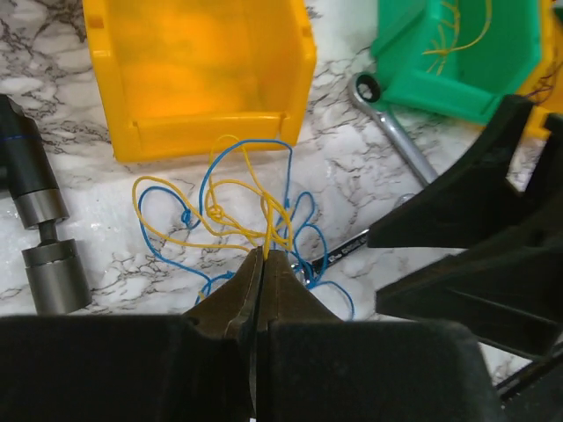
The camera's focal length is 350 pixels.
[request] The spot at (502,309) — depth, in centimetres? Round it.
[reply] 17 cm
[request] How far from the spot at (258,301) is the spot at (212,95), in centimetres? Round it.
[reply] 21 cm
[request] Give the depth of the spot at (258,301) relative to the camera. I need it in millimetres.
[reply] 88 mm
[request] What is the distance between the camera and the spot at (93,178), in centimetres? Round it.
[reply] 22 cm
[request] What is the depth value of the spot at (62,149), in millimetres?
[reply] 220 mm
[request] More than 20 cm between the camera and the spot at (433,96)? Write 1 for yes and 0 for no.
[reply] 1
